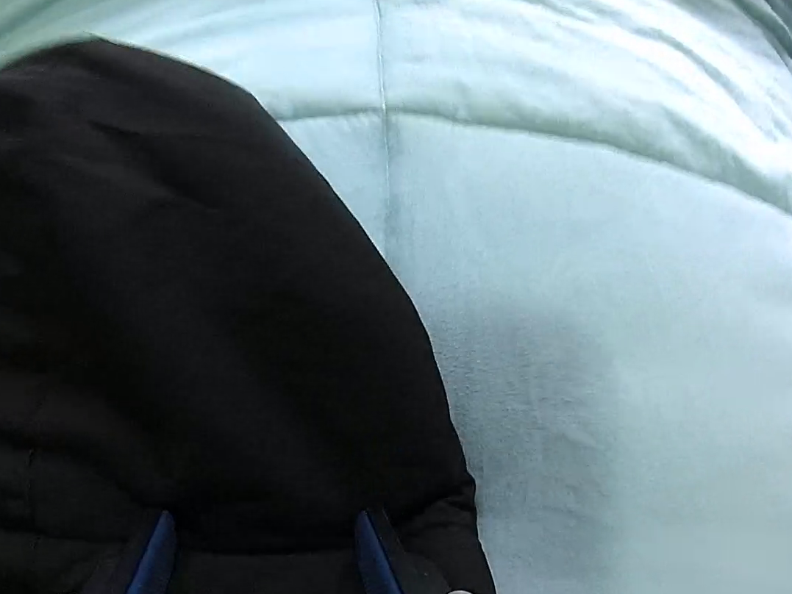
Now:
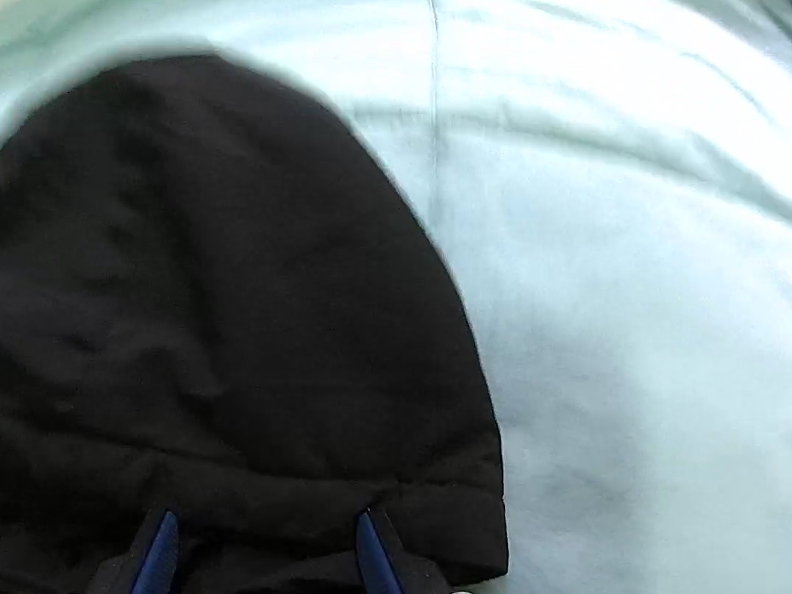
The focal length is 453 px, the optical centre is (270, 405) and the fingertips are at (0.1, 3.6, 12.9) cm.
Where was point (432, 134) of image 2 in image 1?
[382, 129]
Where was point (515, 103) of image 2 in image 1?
[474, 90]
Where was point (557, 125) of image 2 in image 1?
[521, 111]
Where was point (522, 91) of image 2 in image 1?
[480, 77]
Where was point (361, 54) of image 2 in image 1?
[294, 45]
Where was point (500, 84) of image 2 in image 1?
[455, 71]
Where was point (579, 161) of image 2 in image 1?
[549, 148]
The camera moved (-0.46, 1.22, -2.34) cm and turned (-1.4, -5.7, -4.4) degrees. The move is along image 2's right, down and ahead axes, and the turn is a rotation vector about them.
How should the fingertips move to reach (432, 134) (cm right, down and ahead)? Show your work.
In image 1: (382, 129)
Lens distortion: too large to triangulate
Depth by eye ≈ 16.0 cm
Right of the camera ≈ 6.9 cm
Down from the camera ≈ -11.6 cm
Offset = (right, down, depth) − fingertips = (6.9, -11.6, 16.0) − (0.1, 3.6, 12.9) = (6.8, -15.2, 3.1) cm
Would closing now pinch that exact spot? no
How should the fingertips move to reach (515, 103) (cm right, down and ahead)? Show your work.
In image 1: (474, 90)
Lens distortion: too large to triangulate
Depth by eye ≈ 15.1 cm
Right of the camera ≈ 11.3 cm
Down from the camera ≈ -13.9 cm
Offset = (right, down, depth) − fingertips = (11.3, -13.9, 15.1) − (0.1, 3.6, 12.9) = (11.2, -17.5, 2.2) cm
Would closing now pinch that exact spot? no
